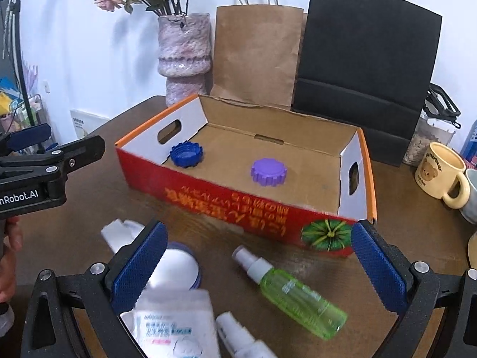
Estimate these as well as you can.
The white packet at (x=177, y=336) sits 110 mm from the camera.
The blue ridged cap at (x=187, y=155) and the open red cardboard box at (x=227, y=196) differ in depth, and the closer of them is the open red cardboard box.
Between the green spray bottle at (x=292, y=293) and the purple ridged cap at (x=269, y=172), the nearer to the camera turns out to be the green spray bottle.
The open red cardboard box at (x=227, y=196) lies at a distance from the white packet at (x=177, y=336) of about 144 mm.
